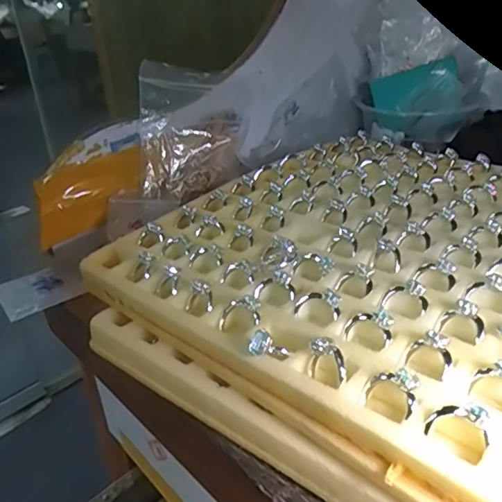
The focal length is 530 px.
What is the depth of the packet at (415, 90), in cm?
45.0
